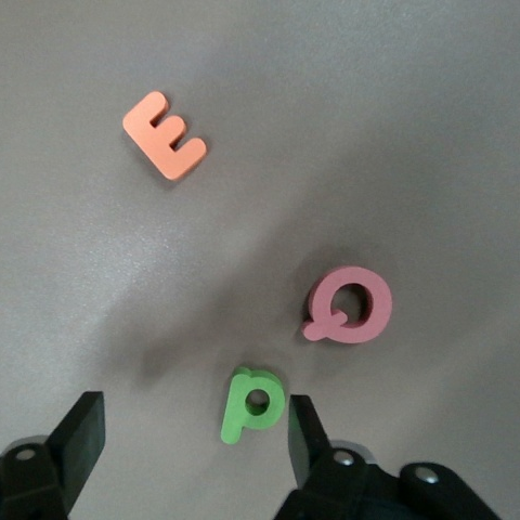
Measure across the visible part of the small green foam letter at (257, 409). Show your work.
True size ≈ 2.4 cm
Endpoints: (226, 403), (280, 414)
Size in pixels = √((280 - 226)² + (414 - 403)²) = 55 px
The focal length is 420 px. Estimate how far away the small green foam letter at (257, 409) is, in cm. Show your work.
Distance = focal length × true size / size in pixels = 420 × 2.4 / 55 = 18.3 cm
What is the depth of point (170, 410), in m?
0.186
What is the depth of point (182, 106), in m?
0.169
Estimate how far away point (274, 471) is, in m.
0.189
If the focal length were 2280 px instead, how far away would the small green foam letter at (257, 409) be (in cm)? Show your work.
Distance = focal length × true size / size in pixels = 2280 × 2.4 / 55 = 99.5 cm
